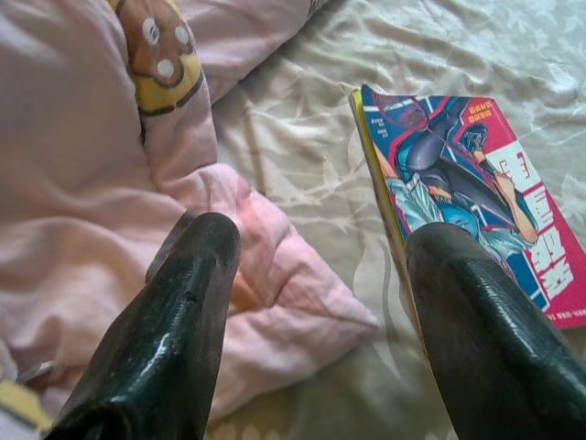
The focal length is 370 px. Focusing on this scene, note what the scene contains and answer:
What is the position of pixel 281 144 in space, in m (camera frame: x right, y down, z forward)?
(-0.010, -0.061, 0.282)

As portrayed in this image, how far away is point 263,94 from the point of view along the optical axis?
0.993 feet

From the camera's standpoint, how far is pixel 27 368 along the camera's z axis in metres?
0.169

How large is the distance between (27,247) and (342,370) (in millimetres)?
178

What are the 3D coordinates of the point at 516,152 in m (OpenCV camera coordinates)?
(0.196, -0.063, 0.323)

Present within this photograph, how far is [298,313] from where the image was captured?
0.203 meters

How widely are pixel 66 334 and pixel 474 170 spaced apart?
11.91 inches

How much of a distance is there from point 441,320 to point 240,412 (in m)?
0.157

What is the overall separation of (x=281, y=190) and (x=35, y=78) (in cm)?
15.1

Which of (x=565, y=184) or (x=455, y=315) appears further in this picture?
(x=565, y=184)

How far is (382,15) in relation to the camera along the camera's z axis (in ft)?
1.315

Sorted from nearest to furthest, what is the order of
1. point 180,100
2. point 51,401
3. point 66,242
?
point 51,401 < point 66,242 < point 180,100

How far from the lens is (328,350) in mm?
202

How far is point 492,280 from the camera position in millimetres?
69

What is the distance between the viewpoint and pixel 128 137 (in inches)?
8.24

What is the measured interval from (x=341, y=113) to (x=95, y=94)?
18.9 centimetres

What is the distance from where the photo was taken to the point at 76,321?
175 millimetres

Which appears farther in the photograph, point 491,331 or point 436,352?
point 436,352

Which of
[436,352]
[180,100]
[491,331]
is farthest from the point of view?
[180,100]

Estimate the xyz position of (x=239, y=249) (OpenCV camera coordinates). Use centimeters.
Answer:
(-1.6, 0.8, 11.0)

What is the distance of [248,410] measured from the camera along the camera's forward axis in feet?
0.663

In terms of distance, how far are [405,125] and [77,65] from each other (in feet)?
0.790

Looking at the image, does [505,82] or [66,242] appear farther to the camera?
[505,82]
